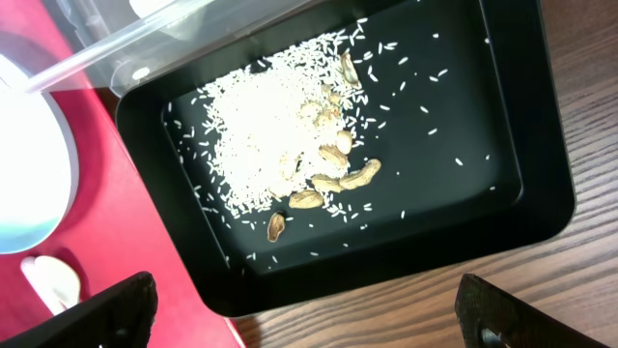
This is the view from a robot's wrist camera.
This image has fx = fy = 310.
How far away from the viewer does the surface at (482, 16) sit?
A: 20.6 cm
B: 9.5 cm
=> A: 20.6 cm
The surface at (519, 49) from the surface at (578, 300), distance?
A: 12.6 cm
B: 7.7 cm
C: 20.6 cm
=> C: 20.6 cm
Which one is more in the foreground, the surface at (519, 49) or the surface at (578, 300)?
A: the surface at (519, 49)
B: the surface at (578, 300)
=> A: the surface at (519, 49)
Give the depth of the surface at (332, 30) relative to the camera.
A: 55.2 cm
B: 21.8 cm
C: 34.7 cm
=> B: 21.8 cm
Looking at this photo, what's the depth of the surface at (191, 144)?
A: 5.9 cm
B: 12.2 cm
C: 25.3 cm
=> C: 25.3 cm
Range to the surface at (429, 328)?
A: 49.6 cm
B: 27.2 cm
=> B: 27.2 cm
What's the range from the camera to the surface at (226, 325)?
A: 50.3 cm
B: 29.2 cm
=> B: 29.2 cm
